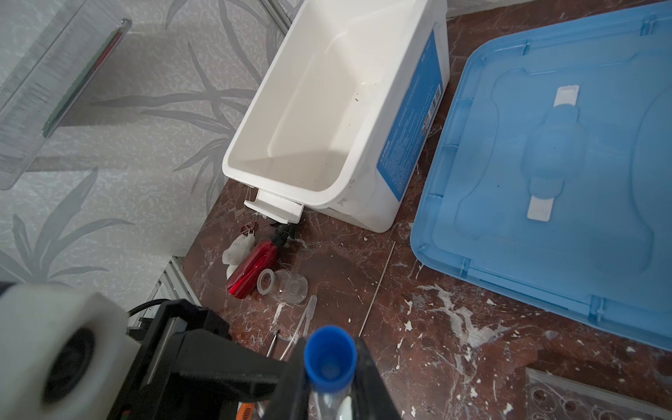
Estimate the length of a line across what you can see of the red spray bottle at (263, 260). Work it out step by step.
Actual size: about 5.0 cm
Edges: (252, 250), (272, 268)
Size in the image = sqrt((272 - 252)^2 + (268 - 250)^2) = 27 px
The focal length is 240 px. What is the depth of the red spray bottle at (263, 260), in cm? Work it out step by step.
Distance from the camera = focal length * actual size / size in the image = 240 * 5.0 / 27 = 44.4 cm
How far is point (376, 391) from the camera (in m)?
0.065
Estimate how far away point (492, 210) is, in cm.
28.5
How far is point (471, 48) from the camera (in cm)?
38.8
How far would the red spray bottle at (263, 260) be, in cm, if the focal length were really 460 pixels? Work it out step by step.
Distance from the camera = focal length * actual size / size in the image = 460 * 5.0 / 27 = 85.2 cm
